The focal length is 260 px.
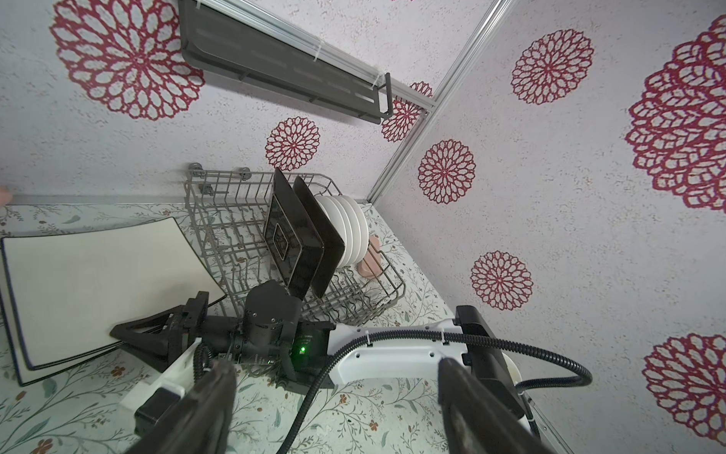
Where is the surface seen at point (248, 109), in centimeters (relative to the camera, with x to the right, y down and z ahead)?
(-27.2, -26.1, 58.8)

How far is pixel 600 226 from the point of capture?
27.14 inches

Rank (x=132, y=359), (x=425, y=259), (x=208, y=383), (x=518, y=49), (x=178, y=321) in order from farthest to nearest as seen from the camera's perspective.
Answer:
(x=425, y=259) > (x=518, y=49) > (x=132, y=359) > (x=178, y=321) > (x=208, y=383)

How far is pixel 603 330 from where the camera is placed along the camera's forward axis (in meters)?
0.70

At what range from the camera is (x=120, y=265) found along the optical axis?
43.1cm

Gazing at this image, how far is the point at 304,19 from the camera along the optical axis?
523 millimetres

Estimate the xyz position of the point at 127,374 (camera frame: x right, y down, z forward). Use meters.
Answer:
(-0.347, 0.204, 0.350)

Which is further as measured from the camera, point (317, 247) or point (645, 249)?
point (645, 249)

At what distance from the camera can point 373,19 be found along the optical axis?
0.61 m

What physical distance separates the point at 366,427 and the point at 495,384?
0.31 metres

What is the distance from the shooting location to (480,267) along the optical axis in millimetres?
884

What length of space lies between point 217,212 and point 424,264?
2.413 ft

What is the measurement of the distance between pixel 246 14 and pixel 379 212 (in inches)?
32.26

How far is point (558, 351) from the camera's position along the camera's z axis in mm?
763

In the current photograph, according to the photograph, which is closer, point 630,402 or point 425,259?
point 630,402

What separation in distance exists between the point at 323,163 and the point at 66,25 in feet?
1.99

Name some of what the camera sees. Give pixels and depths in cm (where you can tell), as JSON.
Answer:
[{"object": "grey wire dish rack", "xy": [387, 276]}, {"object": "white square plate", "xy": [92, 284], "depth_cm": 39.1}]

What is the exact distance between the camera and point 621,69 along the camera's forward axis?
646 millimetres
